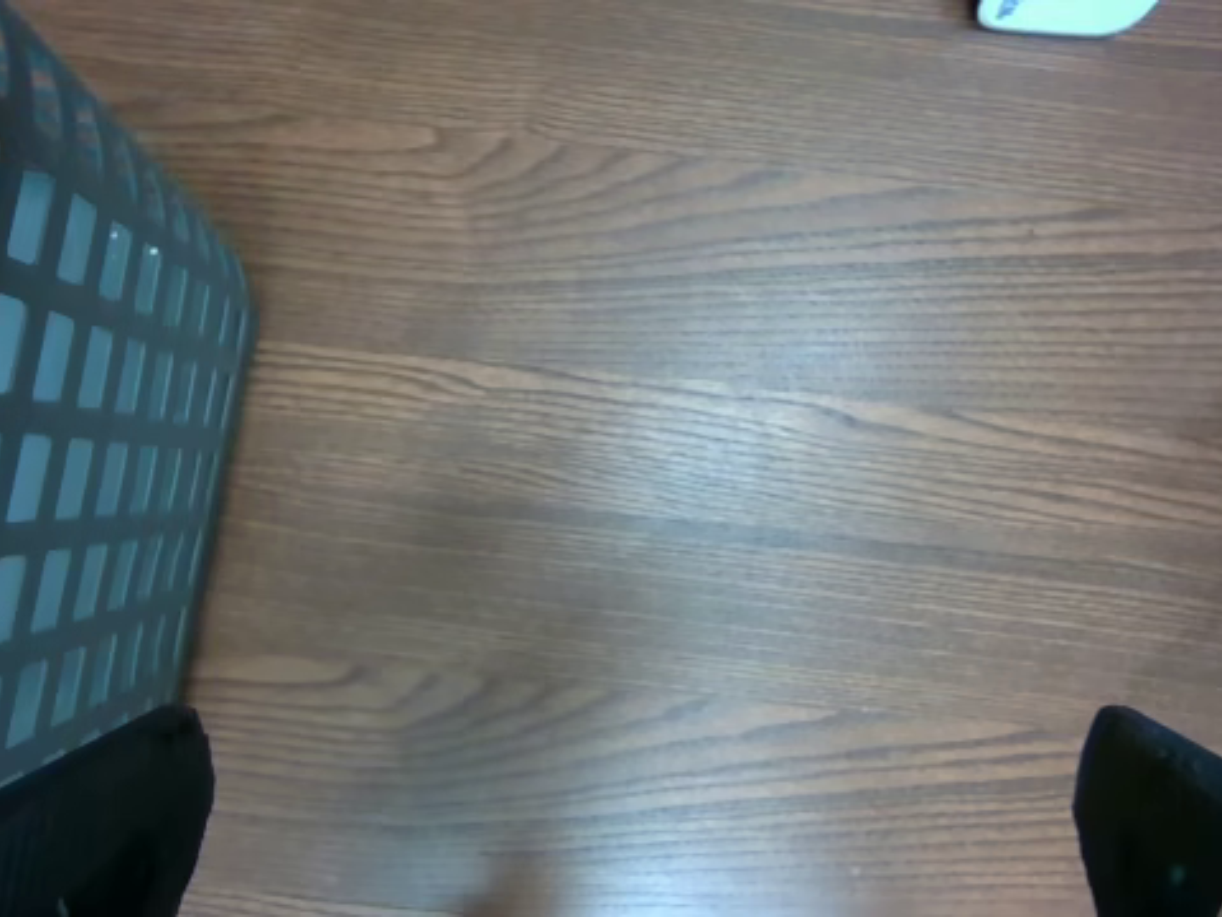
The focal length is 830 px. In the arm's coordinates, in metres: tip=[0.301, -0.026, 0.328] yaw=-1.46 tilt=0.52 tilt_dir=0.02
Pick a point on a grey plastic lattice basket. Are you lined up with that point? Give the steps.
Grey plastic lattice basket: at (34, 327)
Going straight down, the gripper lands at: (591, 566)
Offset right in the image ≈ -0.160 m
Offset up in the image ≈ 0.077 m
Image right, in the arm's axes = (cos(yaw), sin(yaw)) = (cos(-1.46), sin(-1.46)) = (0.111, -0.994)
Image up, in the arm's axes = (-sin(yaw), cos(yaw)) = (0.994, 0.111)
Move = offset right * image right + offset up * image up = -0.160 * (0.111, -0.994) + 0.077 * (0.994, 0.111) = (0.059, 0.168) m
New position = tip + move = (0.301, -0.026) + (0.059, 0.168) = (0.360, 0.142) m
Length of the move = sqrt(0.059^2 + 0.168^2) = 0.178 m
Lined up (within 0.02 m)? 0.178 >= 0.02, so no
